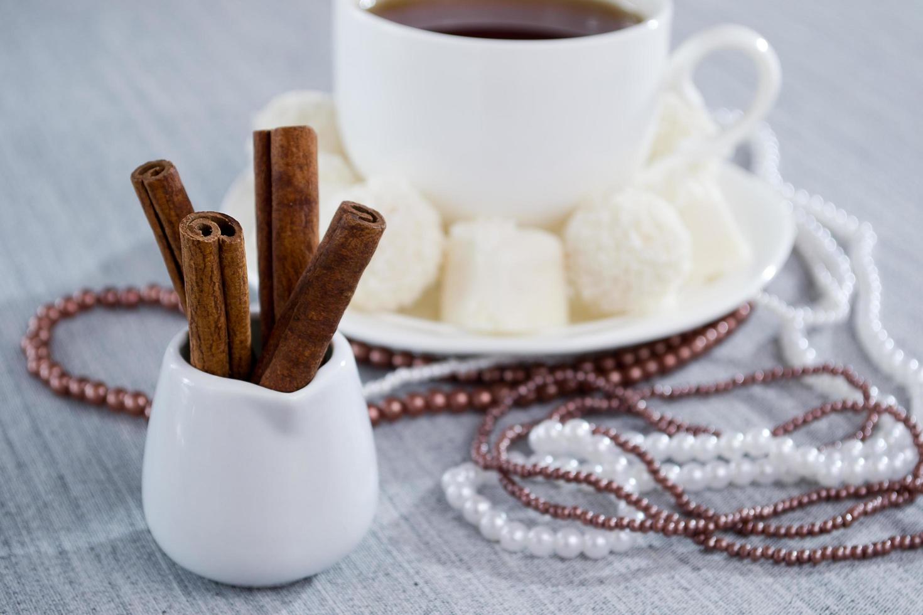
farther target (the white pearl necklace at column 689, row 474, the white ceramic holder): The white pearl necklace
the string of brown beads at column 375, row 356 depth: 17.1 inches
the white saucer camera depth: 16.9 inches
